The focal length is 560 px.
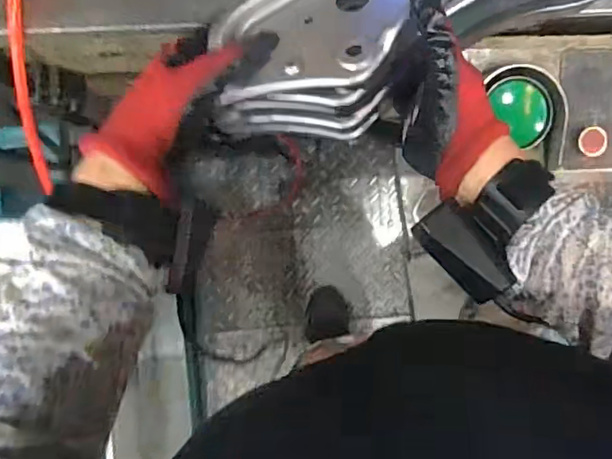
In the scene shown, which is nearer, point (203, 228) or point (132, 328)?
point (132, 328)

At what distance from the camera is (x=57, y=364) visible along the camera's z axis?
344mm

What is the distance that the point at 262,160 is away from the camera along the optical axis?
1.32 metres

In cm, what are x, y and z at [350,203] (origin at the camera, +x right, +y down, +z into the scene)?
(11.2, -6.3, 133.6)

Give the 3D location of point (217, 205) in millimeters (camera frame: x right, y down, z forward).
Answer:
(-195, -58, 1333)

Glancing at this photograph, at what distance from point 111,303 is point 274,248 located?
0.98 m

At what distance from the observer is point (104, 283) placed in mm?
369

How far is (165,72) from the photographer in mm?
399

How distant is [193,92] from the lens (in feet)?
1.29

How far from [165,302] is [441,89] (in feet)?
3.79

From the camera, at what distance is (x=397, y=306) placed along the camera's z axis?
4.359 ft

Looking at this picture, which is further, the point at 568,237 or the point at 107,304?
the point at 107,304

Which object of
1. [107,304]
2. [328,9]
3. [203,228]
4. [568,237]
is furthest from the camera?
[203,228]

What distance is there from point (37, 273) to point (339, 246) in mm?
1021

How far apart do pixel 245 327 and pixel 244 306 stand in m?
0.05

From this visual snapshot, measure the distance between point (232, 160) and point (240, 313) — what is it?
0.35 metres

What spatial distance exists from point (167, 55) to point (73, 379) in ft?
0.73

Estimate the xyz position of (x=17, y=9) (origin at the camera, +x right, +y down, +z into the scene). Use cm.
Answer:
(-22.9, -18.0, 48.9)

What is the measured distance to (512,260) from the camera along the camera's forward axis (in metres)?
0.34

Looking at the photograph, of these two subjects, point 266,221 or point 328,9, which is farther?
point 266,221

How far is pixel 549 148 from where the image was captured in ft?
1.73

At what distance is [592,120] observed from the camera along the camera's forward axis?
20.47 inches

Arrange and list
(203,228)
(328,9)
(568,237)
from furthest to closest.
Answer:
(203,228)
(328,9)
(568,237)
